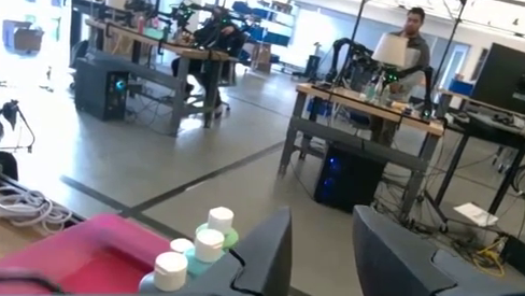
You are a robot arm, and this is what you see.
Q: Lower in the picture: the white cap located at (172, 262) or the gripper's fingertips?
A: In the picture, the white cap located at (172, 262) appears lower than the gripper's fingertips.
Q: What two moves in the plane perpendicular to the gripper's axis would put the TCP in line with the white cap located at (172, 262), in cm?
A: You'd move 11.7 centimetres left and 12.9 centimetres down.
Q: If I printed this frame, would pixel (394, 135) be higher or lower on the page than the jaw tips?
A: Pixel (394, 135) is higher in the frame.
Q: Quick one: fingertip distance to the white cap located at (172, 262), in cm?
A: 23.4 centimetres away.
